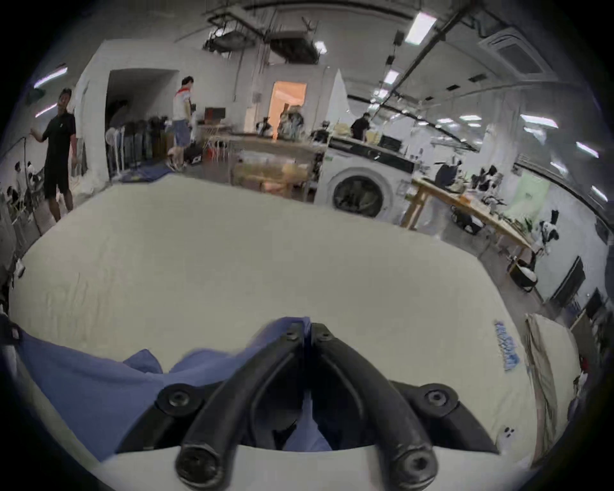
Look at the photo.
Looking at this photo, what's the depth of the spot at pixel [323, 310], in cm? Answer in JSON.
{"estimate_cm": 34}
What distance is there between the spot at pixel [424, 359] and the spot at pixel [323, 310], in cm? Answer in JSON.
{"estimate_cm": 24}
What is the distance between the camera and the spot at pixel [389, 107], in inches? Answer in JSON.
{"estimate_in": 216}
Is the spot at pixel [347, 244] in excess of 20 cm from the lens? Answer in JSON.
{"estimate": true}
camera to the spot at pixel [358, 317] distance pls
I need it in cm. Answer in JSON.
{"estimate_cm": 34}
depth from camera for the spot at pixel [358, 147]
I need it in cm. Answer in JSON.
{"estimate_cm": 99}
